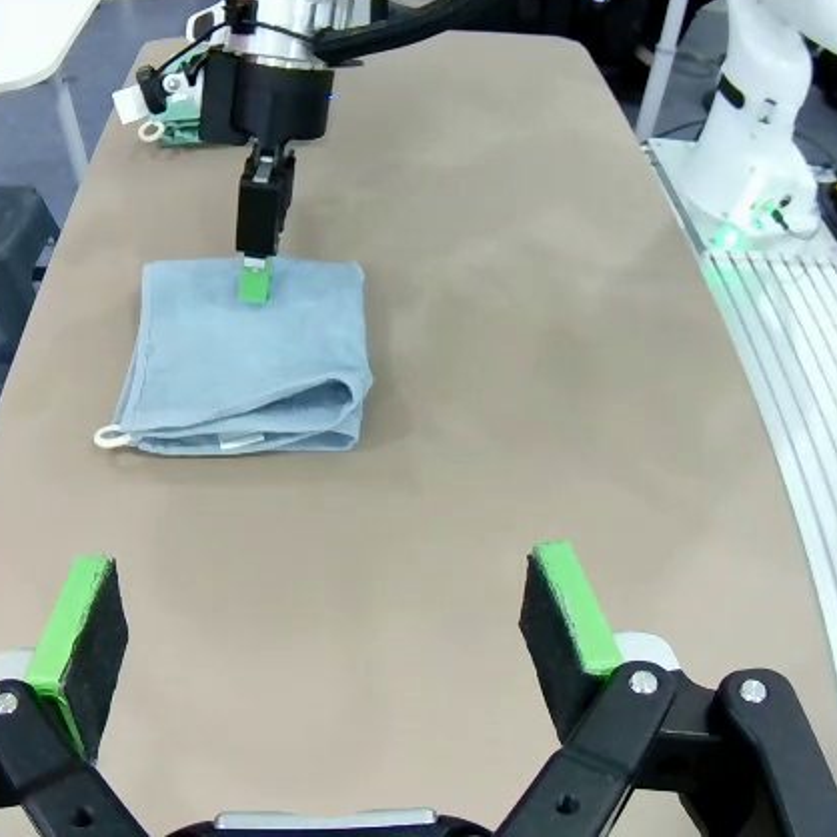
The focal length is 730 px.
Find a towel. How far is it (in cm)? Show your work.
Pixel: (233, 377)
Opposite edges: (133, 357), (365, 357)
Span in the image = 365 − 133 = 232 px
Actual span ≈ 17.6 cm
Depth = focal length × actual span / span in the image = 730 × 17.6 / 232 = 55.4 cm
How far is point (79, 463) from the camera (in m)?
0.496
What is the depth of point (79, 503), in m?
0.475
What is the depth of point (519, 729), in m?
0.374
